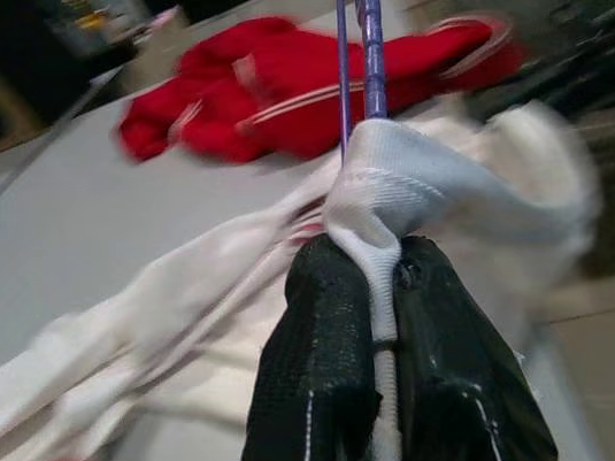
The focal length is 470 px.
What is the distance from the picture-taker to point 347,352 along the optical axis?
0.06 m

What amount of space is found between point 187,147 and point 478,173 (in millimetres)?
498

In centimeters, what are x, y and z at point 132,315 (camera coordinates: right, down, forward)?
(-10.9, 5.3, 29.4)

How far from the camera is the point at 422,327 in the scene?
6.3cm

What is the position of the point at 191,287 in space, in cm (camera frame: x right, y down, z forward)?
(-7.4, 3.7, 30.1)

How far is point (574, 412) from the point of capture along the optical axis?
193 mm

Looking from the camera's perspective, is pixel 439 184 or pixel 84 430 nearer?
pixel 439 184

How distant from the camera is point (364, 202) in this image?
77 millimetres

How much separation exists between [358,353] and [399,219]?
0.03 meters

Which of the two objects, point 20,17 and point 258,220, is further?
point 20,17

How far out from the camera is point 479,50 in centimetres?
40.9

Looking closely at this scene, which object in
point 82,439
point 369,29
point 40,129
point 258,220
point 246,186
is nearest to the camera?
point 369,29

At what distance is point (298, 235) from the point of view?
318 mm

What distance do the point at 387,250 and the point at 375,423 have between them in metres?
0.03

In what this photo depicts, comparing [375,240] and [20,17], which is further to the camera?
[20,17]

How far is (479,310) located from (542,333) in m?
0.18

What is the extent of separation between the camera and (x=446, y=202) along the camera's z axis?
0.09 metres

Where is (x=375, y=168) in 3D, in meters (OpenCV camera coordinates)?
(0.011, -0.010, 0.078)

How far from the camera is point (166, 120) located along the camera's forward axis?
61.0 cm

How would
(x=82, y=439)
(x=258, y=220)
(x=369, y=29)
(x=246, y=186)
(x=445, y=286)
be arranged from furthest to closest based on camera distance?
(x=246, y=186), (x=258, y=220), (x=82, y=439), (x=369, y=29), (x=445, y=286)

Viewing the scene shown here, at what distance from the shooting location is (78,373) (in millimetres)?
298
